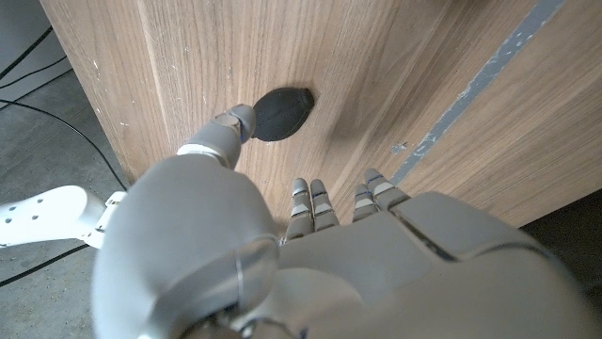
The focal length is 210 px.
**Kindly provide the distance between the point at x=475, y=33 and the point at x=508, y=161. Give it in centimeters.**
18.3 centimeters

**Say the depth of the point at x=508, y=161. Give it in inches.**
11.2 inches

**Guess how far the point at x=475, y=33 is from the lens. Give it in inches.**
7.6 inches

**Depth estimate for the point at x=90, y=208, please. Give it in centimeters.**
32.2 centimeters

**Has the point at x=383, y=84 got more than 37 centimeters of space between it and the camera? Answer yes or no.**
no

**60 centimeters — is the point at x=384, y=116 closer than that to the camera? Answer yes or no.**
yes

